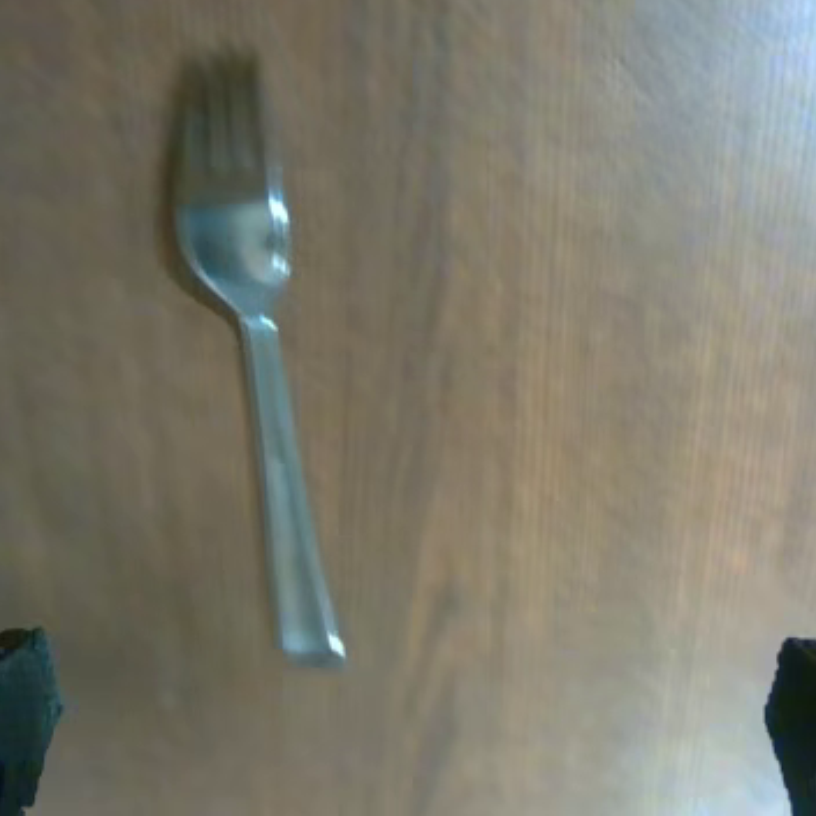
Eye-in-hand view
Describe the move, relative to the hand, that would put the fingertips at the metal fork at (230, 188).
left 4.8 cm, up 3.8 cm, forward 13.7 cm
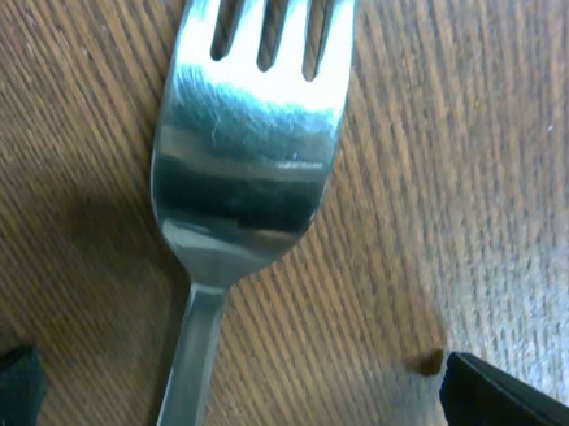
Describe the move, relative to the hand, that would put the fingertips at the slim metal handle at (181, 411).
left 1.3 cm, down 1.1 cm, back 0.1 cm
